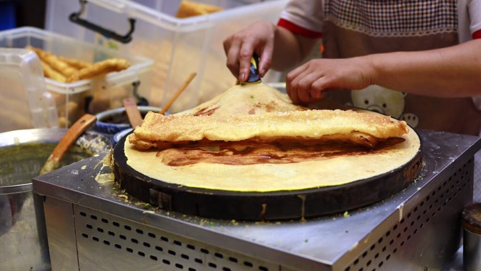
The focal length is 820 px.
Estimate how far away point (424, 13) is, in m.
1.440
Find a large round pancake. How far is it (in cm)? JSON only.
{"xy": [277, 173], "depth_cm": 106.4}
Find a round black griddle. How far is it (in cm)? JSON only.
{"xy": [261, 200], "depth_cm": 100.9}
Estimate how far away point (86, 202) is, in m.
1.092
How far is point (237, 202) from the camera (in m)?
1.014
